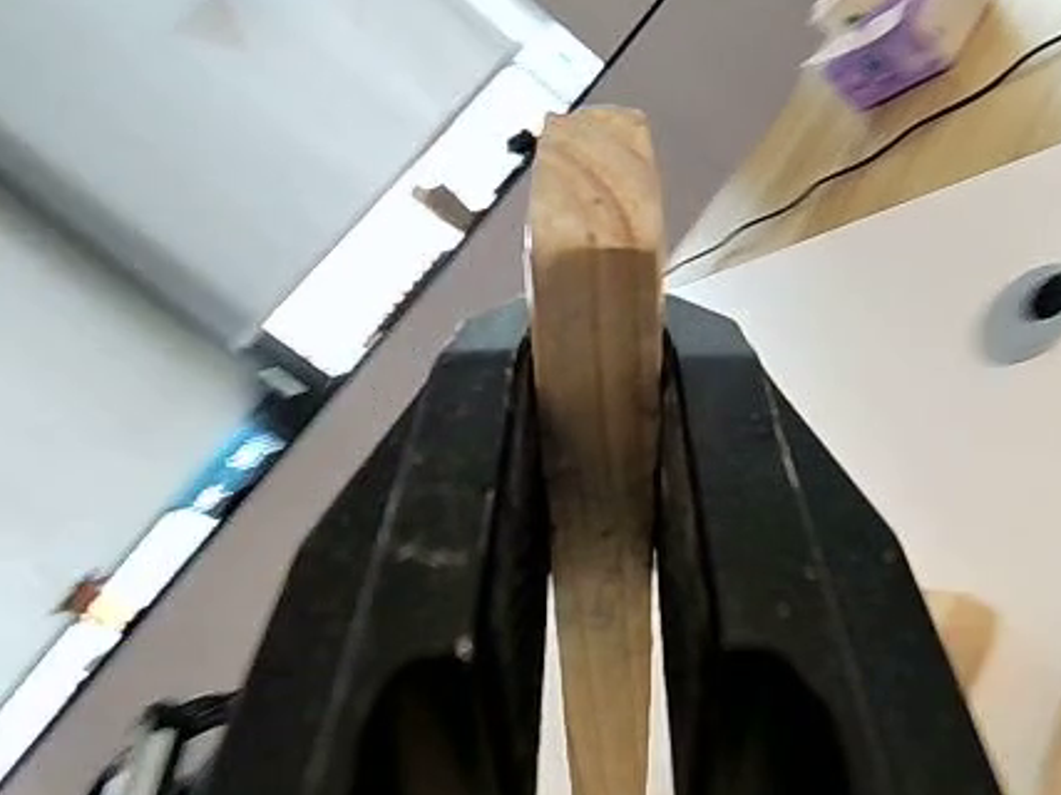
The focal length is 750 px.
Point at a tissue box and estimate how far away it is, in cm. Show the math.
Position in the image: (910, 38)
Edge pixels: (882, 6), (931, 75)
Apparent size = √((931 − 882)² + (75 − 6)²) = 85 px
Real size ≈ 8.4 cm
Distance = focal length × real size / apparent size = 750 × 8.4 / 85 = 74.1 cm
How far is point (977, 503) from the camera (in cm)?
32.2
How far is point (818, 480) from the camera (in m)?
0.065
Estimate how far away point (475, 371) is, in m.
0.077
